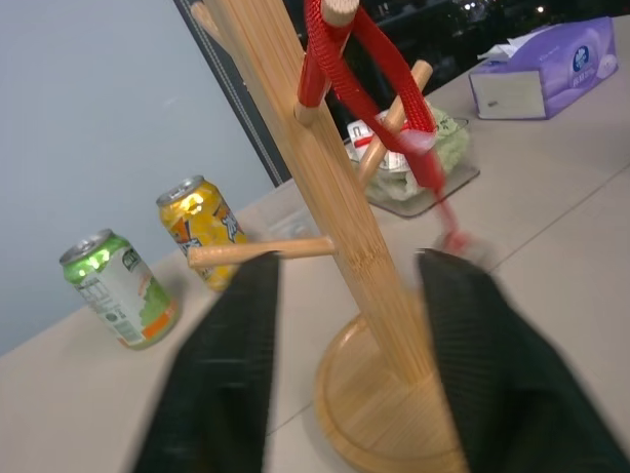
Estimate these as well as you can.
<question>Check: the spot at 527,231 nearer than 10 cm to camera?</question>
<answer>No</answer>
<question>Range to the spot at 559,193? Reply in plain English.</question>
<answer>Maybe 32.2 cm.</answer>
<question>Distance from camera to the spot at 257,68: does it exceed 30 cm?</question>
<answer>No</answer>
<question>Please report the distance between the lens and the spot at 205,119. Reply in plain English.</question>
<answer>Roughly 76.5 cm.</answer>
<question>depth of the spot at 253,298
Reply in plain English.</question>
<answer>It's 8.1 cm away.</answer>
